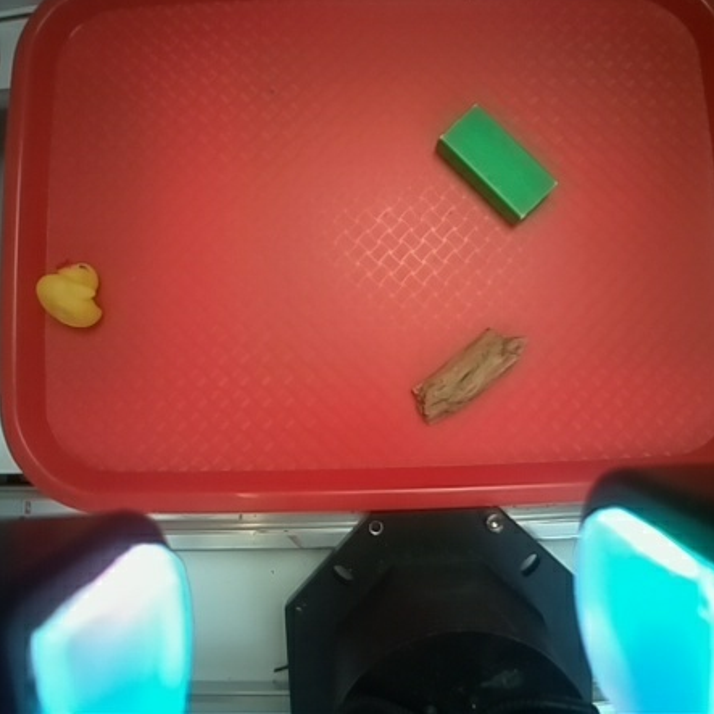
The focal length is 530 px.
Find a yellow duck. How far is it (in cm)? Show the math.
Position in the image: (70, 295)
Endpoints: (65, 266), (71, 328)
Apparent span = √((71 - 65)² + (328 - 266)²) = 62 px
True span ≈ 3.1 cm
Distance = focal length · true span / apparent span = 530 · 3.1 / 62 = 26.5 cm
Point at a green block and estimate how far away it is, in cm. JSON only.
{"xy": [495, 163], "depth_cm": 26.2}
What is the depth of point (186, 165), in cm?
27.7
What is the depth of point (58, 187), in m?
0.278
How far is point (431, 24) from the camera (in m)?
0.280
